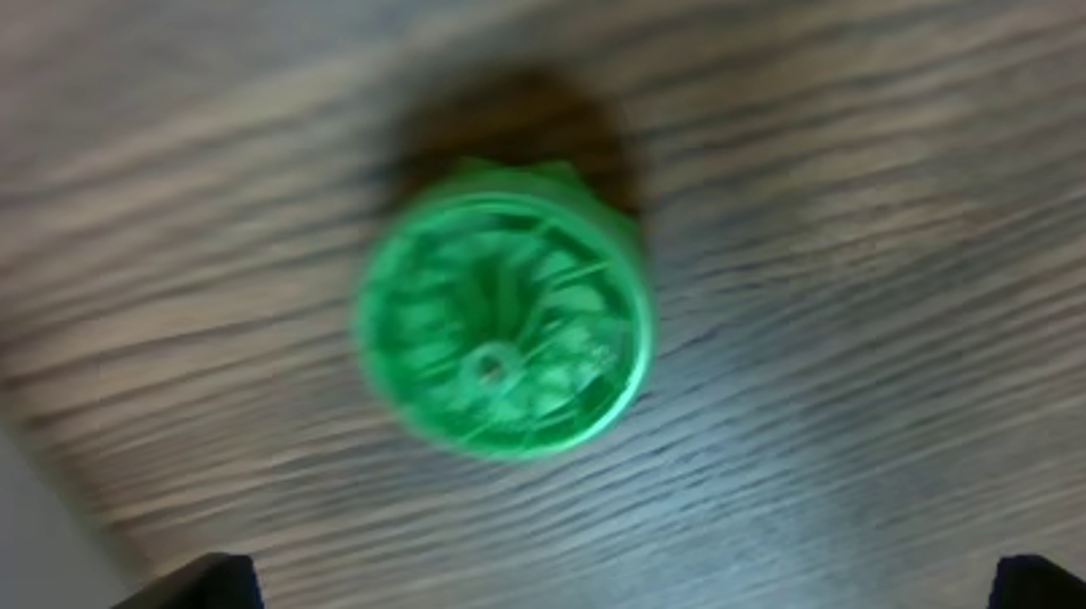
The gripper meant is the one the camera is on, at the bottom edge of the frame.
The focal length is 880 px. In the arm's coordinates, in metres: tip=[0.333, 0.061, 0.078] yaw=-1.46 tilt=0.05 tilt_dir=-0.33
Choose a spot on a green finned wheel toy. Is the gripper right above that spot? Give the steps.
Green finned wheel toy: at (505, 297)
Spot straight below the gripper: (603, 362)
Error right in the image ≈ -0.016 m
Error up in the image ≈ 0.012 m
Image right, in the arm's axes = (cos(yaw), sin(yaw)) = (cos(-1.46), sin(-1.46)) = (0.111, -0.994)
Image up, in the arm's axes = (-sin(yaw), cos(yaw)) = (0.994, 0.111)
Move = error right × image right + error up × image up = -0.016 × (0.111, -0.994) + 0.012 × (0.994, 0.111) = (0.010, 0.017) m
Target = tip + move = (0.333, 0.061) + (0.010, 0.017) = (0.343, 0.078) m
Length of the move = √(0.010² + 0.017²) = 0.01972 m
Lined up (within 0.02 m)? 0.01972 < 0.02, so yes
